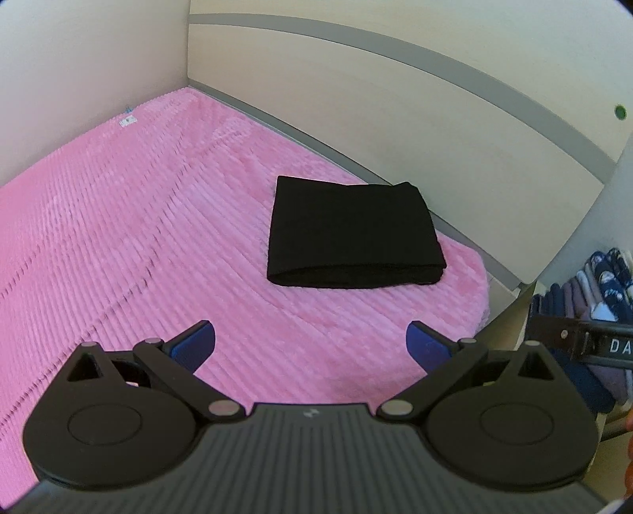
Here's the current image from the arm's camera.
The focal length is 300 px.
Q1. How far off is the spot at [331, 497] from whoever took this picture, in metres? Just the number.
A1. 0.039

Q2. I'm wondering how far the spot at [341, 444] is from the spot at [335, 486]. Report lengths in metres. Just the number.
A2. 0.011

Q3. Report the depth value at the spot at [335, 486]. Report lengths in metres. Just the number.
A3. 0.042

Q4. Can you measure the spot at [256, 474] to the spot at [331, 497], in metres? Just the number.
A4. 0.014

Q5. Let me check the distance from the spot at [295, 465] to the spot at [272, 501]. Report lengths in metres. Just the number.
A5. 0.010

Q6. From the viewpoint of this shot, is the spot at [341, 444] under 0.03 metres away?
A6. no

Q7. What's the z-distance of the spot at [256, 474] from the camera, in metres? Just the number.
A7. 0.044

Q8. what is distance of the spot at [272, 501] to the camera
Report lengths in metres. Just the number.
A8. 0.038

